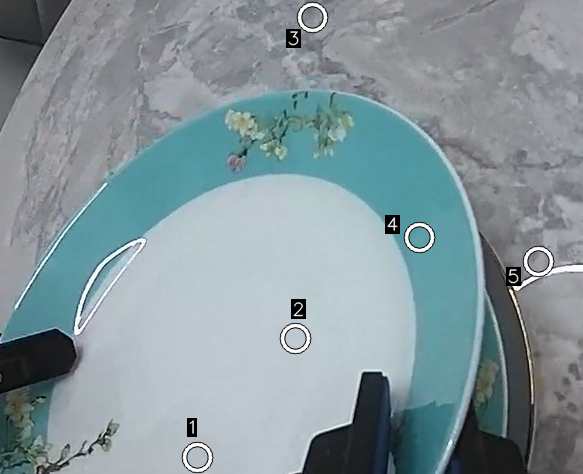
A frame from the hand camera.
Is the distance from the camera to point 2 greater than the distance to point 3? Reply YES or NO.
NO.
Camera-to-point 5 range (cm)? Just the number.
16.2
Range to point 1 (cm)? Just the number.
16.6
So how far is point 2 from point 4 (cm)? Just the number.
5.2
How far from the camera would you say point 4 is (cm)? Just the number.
14.2
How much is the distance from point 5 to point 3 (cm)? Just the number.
19.5
